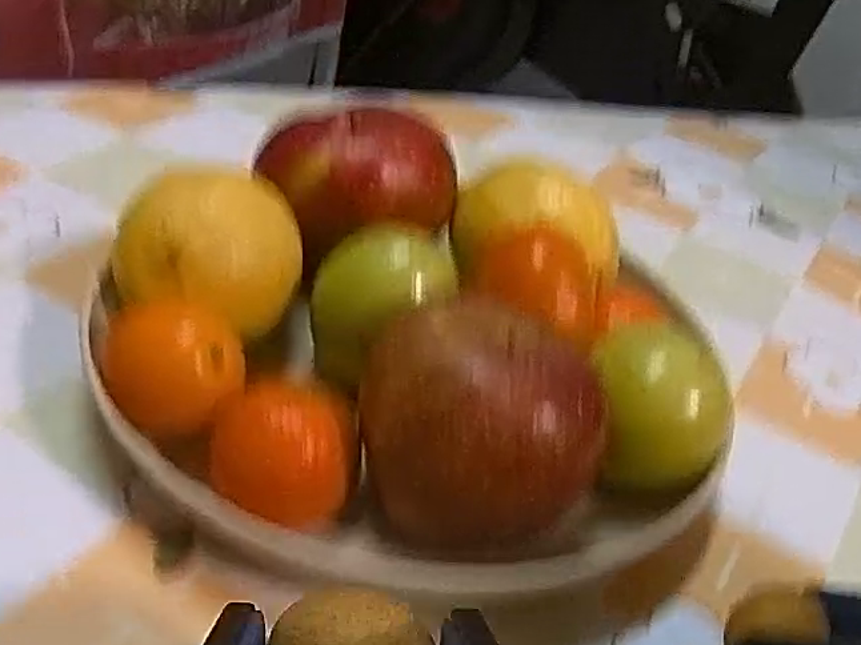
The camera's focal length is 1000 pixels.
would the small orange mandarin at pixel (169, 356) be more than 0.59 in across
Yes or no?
Yes
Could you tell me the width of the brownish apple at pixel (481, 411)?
Approximately 2.3 in
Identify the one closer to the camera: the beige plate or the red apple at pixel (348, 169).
The beige plate
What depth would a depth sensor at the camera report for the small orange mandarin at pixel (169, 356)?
Approximately 9.8 in
